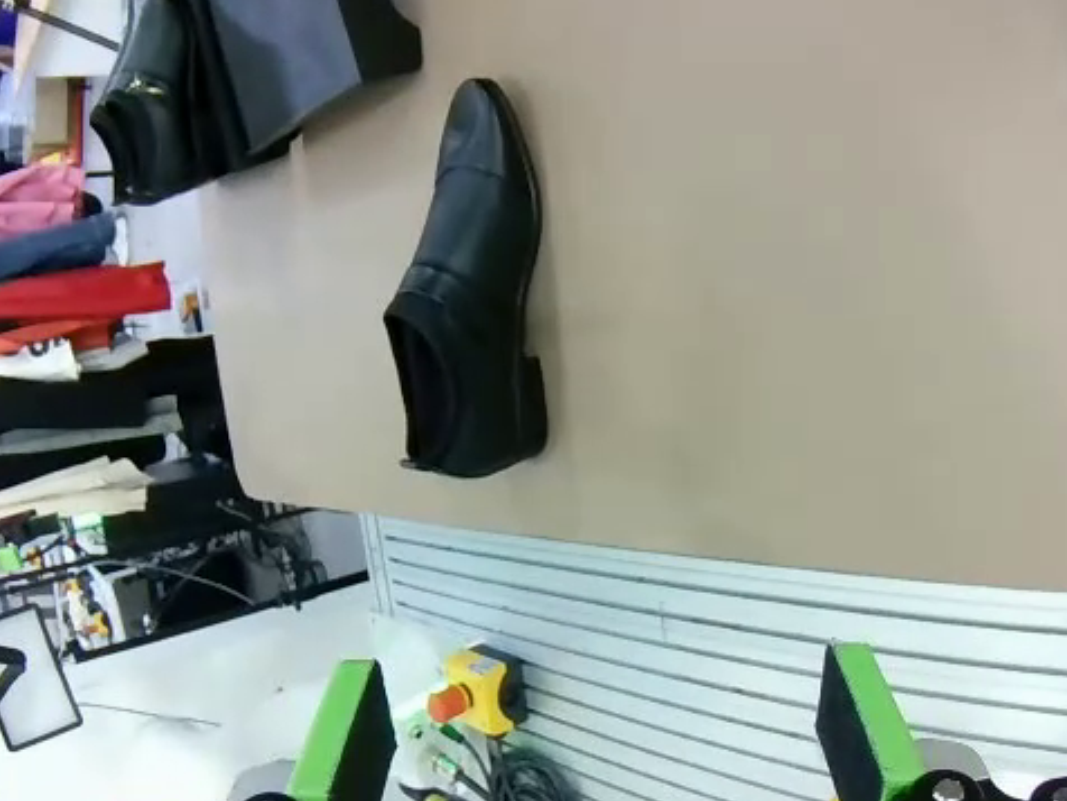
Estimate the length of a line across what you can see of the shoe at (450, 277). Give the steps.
Real span ≈ 8.3 cm
Opposite edges: (403, 279), (529, 276)
Apparent span = √((529 − 403)² + (279 − 276)²) = 126 px
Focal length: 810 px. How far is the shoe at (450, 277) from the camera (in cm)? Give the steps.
Distance from the camera = focal length × real span / apparent span = 810 × 8.3 / 126 = 53.4 cm
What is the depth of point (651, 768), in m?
0.768
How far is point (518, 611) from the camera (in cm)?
86.9
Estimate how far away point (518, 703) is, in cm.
88.6
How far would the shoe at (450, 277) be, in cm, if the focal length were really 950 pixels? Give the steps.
Distance from the camera = focal length × real span / apparent span = 950 × 8.3 / 126 = 62.6 cm
